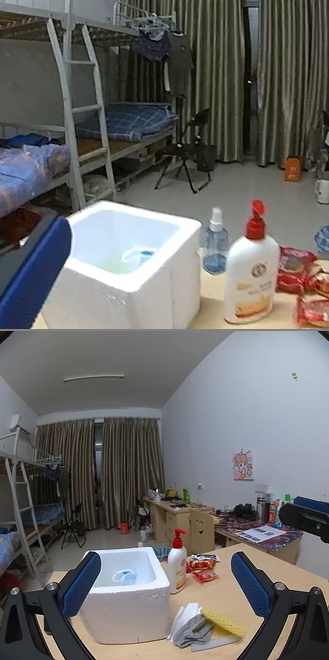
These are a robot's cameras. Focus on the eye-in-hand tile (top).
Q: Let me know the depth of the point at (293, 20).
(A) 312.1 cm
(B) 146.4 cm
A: A
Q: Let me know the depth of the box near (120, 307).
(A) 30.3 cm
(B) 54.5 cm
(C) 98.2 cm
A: A
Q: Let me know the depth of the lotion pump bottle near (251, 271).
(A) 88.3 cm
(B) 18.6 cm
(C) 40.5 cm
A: C
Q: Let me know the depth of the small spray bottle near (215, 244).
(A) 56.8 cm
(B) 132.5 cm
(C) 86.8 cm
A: A
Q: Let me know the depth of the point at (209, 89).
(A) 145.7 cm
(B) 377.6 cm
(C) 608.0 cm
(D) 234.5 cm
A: B
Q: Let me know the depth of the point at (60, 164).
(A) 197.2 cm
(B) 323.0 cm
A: A
